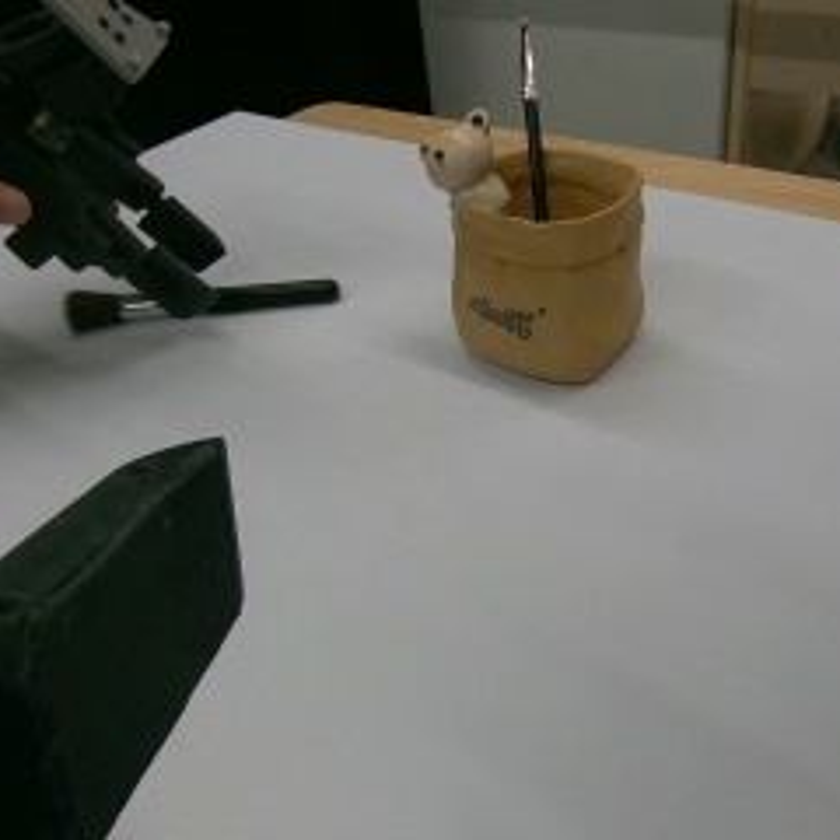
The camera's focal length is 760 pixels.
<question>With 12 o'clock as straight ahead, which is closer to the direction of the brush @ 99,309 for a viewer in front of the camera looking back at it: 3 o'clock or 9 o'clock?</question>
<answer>3 o'clock</answer>
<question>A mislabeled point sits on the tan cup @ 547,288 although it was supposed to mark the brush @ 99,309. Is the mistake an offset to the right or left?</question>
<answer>right</answer>
